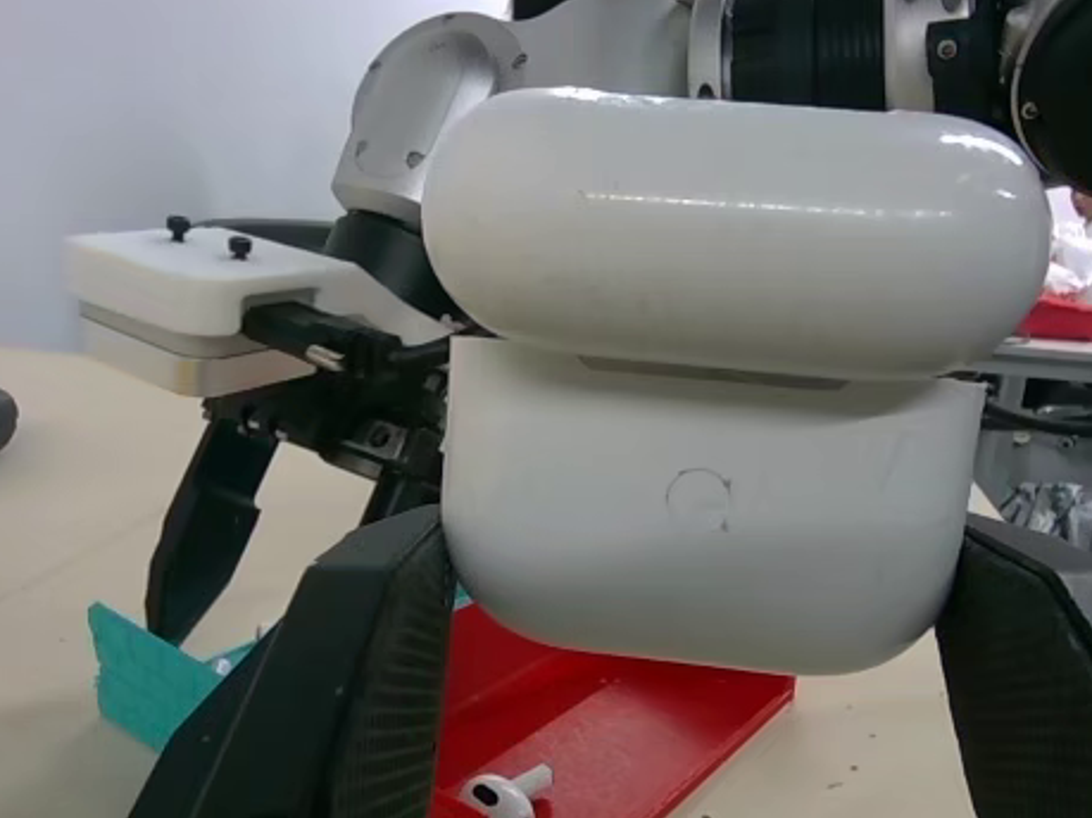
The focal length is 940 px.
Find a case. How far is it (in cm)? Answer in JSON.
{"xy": [712, 405], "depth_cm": 8.6}
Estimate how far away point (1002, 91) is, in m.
0.225
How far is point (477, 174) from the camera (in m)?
0.077
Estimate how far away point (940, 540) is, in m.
0.086
